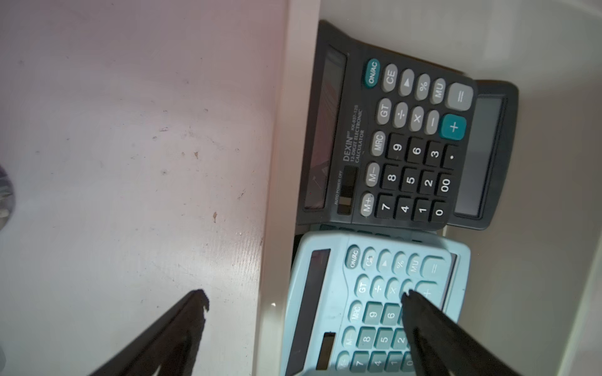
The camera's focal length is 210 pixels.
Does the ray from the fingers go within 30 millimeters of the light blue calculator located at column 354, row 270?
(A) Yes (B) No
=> B
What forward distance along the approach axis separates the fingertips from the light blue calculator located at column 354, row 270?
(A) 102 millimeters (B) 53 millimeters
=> B
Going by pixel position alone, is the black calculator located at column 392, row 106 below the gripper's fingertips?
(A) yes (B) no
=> B
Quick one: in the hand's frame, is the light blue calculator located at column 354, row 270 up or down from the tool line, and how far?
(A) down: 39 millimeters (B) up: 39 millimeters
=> A
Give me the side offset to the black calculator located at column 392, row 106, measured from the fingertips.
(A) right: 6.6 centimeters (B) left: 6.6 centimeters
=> A
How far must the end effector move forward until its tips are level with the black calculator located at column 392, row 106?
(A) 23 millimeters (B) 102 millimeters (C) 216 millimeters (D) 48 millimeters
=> B
